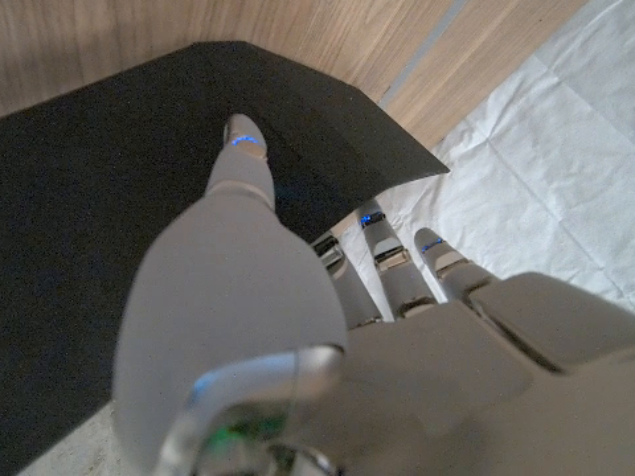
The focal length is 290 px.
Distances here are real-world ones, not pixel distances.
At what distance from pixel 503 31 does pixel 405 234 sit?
0.35 meters

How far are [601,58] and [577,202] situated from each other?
177 millimetres

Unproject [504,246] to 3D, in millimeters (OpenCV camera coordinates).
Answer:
(328, 15, 535)

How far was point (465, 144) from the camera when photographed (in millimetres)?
555

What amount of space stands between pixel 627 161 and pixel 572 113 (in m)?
0.09

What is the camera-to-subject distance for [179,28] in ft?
0.59

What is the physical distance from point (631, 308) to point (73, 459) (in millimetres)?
1024

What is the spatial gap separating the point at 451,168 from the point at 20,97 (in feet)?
1.94

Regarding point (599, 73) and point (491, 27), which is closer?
point (491, 27)

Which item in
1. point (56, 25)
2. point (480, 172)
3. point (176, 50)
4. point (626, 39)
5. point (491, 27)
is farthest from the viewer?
point (480, 172)

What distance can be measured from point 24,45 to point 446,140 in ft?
1.92

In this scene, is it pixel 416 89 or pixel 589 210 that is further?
pixel 589 210

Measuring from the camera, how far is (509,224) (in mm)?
525

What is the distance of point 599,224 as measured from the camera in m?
0.45

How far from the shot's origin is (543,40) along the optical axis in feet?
1.49

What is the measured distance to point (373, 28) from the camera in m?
0.26

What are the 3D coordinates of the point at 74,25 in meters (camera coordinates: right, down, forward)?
(-0.128, -0.103, 0.153)

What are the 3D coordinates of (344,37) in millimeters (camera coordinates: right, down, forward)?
(22, -154, 256)

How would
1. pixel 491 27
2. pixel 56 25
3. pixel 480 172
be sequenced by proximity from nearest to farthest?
1. pixel 56 25
2. pixel 491 27
3. pixel 480 172

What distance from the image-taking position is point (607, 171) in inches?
17.18

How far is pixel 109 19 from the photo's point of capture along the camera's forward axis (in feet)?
0.52

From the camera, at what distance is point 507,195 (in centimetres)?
52.3

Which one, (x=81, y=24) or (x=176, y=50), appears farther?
(x=176, y=50)
